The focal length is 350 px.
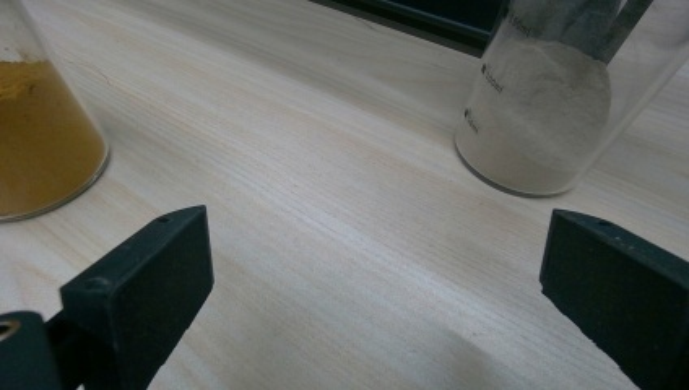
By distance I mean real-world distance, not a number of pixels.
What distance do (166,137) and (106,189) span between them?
3.5cm

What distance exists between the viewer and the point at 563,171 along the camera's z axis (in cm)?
14.0

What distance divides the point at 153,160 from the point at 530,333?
6.39 inches

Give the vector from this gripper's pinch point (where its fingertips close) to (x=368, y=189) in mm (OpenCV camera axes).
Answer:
(1, -9, 38)

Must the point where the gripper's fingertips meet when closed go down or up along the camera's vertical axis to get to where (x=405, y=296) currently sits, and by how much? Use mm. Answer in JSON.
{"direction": "down", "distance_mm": 29}

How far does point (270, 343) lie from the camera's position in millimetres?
109

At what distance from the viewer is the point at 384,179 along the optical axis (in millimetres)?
155

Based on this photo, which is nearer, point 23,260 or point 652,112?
point 23,260

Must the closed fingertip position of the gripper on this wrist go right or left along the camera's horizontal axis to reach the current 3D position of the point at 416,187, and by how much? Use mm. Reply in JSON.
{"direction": "right", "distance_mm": 23}

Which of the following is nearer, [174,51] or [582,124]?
[582,124]

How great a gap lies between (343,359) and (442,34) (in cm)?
21.4

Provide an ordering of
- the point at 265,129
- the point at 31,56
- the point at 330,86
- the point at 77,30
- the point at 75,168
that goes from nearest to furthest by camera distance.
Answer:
the point at 31,56 → the point at 75,168 → the point at 265,129 → the point at 330,86 → the point at 77,30

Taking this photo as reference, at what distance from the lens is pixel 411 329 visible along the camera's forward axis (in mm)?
114

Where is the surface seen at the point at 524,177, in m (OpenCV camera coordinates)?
(0.074, -0.007, 0.144)

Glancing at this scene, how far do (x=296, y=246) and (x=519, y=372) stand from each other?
8.3 centimetres

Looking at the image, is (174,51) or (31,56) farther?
(174,51)

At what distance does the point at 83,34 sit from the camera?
220 millimetres

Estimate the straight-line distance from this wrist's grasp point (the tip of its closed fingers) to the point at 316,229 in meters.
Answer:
0.03

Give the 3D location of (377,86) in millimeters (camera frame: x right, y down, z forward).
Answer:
(19, -60, 198)

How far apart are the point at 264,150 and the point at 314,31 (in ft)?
0.38

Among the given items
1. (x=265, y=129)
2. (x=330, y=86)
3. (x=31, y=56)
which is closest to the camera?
(x=31, y=56)

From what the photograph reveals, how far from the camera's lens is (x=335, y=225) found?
0.14 metres

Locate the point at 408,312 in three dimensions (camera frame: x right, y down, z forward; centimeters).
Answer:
(2.2, 4.0, 11.8)

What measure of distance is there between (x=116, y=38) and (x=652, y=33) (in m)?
0.26

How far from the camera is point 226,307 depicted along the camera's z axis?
115 mm

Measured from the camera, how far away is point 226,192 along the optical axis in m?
0.15

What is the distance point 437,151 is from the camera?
0.17 meters
